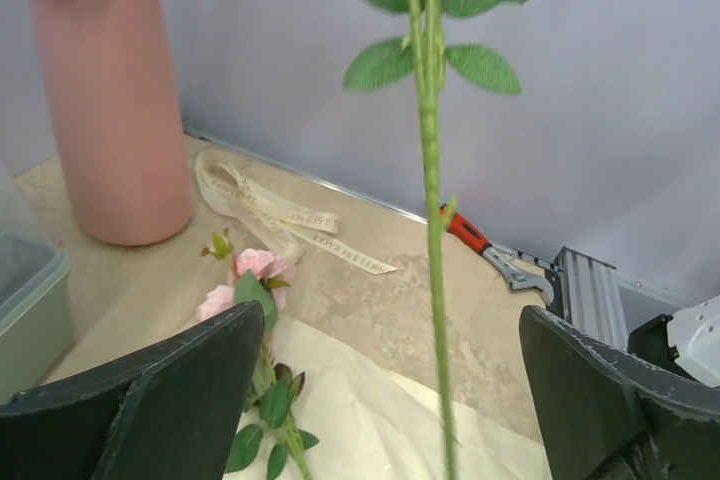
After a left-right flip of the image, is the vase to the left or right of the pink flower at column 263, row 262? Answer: right
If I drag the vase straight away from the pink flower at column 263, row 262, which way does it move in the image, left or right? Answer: left
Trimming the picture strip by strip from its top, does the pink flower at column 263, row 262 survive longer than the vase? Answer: yes
